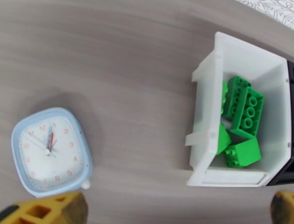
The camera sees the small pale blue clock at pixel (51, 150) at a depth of 21.2 centimeters.
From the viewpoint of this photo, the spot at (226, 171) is 23.2 centimeters away.
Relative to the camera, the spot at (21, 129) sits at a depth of 20.9 centimeters.
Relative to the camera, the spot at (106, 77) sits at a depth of 27.6 centimeters.
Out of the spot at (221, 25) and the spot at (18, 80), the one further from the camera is the spot at (221, 25).
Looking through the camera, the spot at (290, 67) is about 24.4 centimeters away.
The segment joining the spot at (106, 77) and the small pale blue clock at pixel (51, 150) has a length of 12.1 centimeters.
